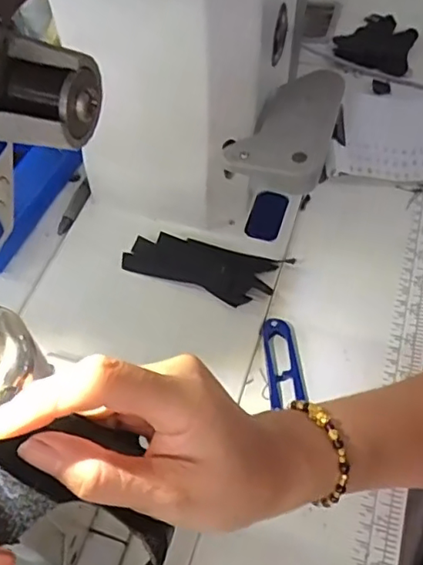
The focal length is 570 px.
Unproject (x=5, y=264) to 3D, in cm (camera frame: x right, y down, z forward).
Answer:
(-16.8, -1.4, 46.8)

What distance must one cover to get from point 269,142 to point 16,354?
0.825ft

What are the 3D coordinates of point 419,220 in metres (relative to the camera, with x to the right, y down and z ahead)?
(0.170, -0.051, 0.467)

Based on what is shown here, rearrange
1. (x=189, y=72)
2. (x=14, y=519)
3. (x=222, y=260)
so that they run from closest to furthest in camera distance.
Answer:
1. (x=14, y=519)
2. (x=189, y=72)
3. (x=222, y=260)

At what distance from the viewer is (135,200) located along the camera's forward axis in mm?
473

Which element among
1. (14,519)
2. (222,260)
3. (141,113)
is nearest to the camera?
(14,519)

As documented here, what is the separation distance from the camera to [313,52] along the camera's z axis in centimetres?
60.7

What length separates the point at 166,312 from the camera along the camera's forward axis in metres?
0.433

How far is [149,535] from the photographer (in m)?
0.217

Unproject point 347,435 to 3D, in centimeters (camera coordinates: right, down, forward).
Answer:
(6.7, 7.5, 28.4)

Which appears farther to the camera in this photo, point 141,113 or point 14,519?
point 141,113

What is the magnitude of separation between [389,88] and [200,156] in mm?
252

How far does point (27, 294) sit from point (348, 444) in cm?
28.4

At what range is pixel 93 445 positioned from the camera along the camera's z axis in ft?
0.711

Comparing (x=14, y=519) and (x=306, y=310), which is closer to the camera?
(x=14, y=519)

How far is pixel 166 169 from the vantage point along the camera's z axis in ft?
1.455

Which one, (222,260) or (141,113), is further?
(222,260)

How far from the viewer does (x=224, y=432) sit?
229 millimetres

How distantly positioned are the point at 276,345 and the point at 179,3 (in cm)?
23.6

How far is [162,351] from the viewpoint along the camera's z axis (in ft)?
1.386

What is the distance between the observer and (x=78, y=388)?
0.199 metres

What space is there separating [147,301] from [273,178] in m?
0.133
